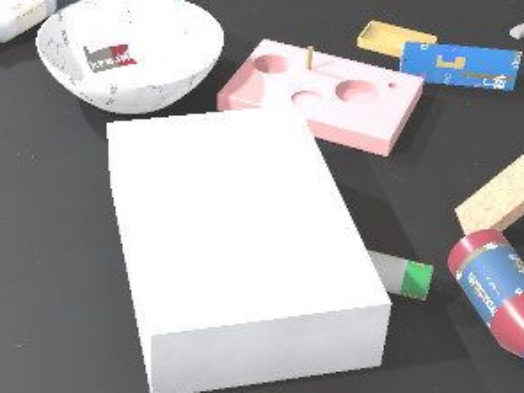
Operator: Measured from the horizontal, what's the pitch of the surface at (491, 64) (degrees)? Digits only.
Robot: 90
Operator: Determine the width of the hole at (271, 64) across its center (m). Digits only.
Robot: 0.04
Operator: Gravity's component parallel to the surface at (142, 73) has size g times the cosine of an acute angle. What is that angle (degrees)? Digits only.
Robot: 90
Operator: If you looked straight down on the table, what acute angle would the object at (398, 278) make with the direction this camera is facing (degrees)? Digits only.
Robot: 74
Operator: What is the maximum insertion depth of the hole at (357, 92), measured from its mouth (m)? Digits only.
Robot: 0.01
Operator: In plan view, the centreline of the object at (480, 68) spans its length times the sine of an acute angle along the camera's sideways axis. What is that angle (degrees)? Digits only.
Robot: 86
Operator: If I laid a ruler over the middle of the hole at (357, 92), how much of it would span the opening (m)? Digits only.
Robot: 0.04
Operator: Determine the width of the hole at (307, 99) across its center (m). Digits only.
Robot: 0.03
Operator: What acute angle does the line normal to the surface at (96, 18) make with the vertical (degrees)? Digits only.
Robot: 58
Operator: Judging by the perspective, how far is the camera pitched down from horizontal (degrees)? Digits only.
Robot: 39
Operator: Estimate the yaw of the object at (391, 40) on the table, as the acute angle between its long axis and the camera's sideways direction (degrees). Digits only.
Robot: 24
